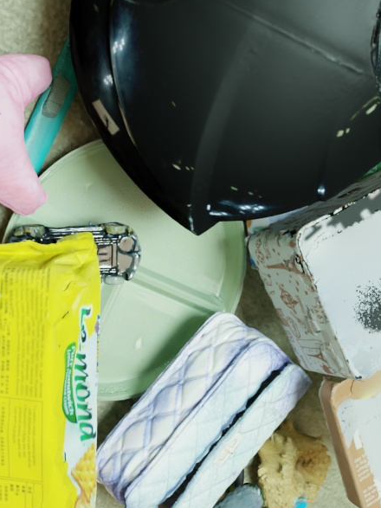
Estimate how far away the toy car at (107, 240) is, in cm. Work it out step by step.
Opposite edges: (6, 241), (137, 237)
Physical span ≈ 10.2 cm
Apparent span = √((137 - 6)² + (241 - 237)²) = 131 px
Focal length ≈ 790 px
Depth = focal length · physical span / apparent span = 790 · 10.2 / 131 = 61.5 cm
